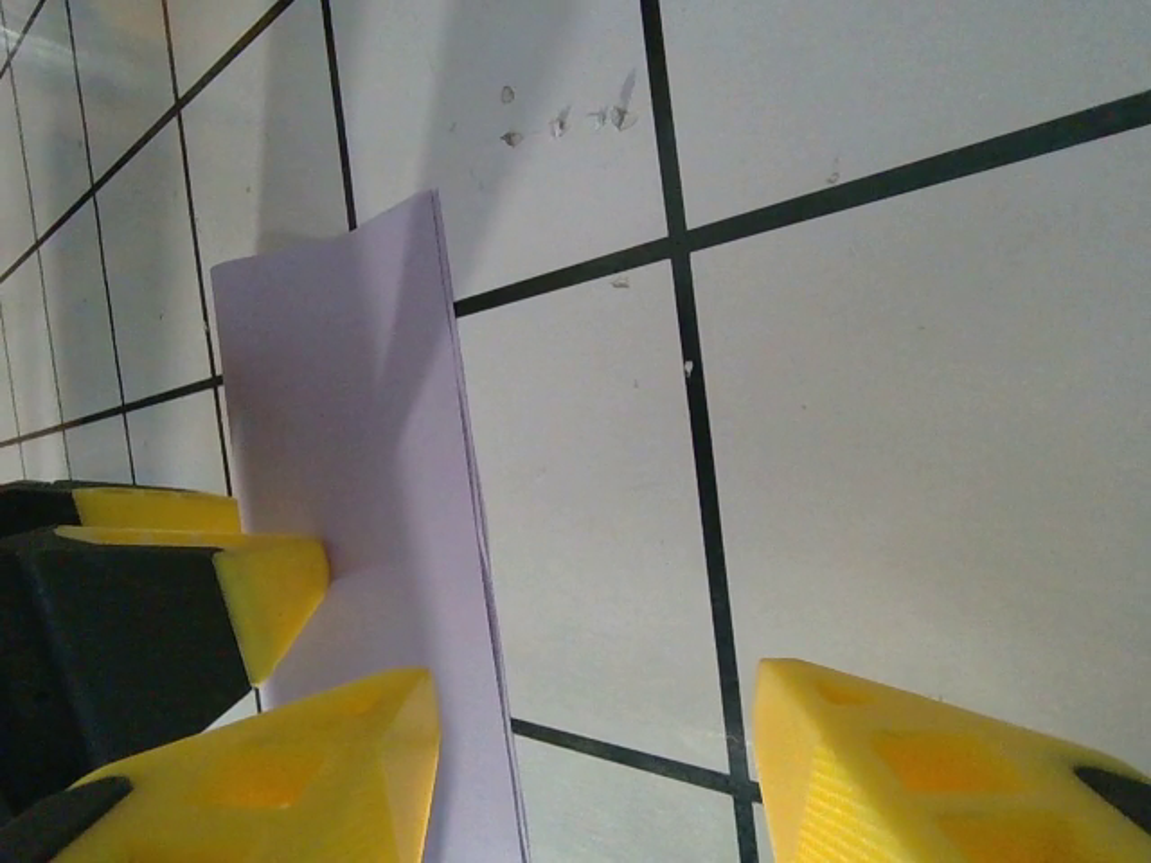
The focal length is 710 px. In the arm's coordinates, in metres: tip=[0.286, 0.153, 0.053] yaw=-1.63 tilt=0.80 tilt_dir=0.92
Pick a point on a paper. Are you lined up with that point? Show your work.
Paper: at (301, 306)
Going straight down, the gripper lands at: (749, 619)
Error right in the picture ≈ -0.144 m
Error up in the picture ≈ 0.070 m
Picture right, in the arm's axes = (cos(yaw), sin(yaw)) = (cos(-1.63), sin(-1.63)) = (-0.059, -0.998)
Picture up, in the arm's axes = (-sin(yaw), cos(yaw)) = (0.998, -0.059)
Move = error right · picture right + error up · picture up = -0.144 · (-0.059, -0.998) + 0.070 · (0.998, -0.059) = (0.078, 0.140) m
New position = tip + move = (0.286, 0.153) + (0.078, 0.140) = (0.364, 0.293) m
Length of the move = √(0.078² + 0.140²) = 0.160 m
Lined up (within 0.02 m)? 0.160 ≥ 0.02, so no
